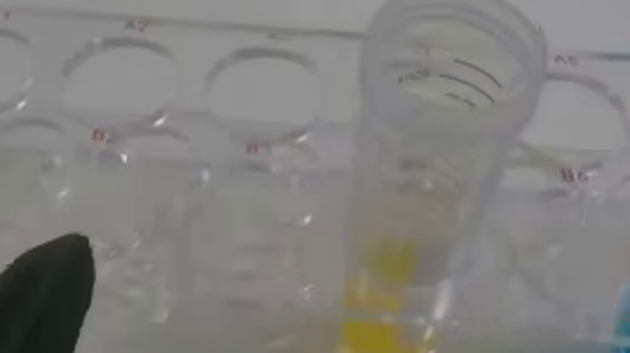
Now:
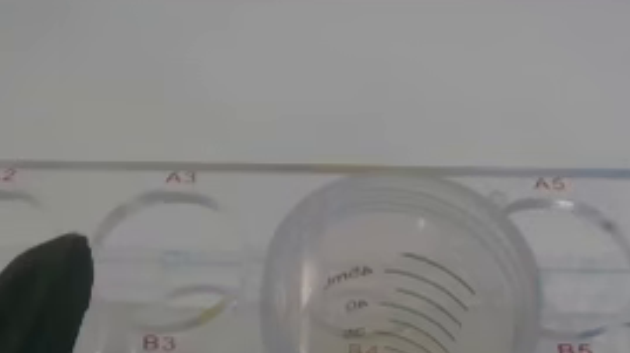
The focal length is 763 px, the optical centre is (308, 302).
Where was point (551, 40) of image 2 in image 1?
out of view
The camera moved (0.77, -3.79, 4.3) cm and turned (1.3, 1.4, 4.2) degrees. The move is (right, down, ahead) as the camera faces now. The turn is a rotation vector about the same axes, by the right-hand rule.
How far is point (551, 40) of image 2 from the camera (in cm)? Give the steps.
Match in image 1: out of view, so can't triangulate
Depth by eye ≈ 27.1 cm
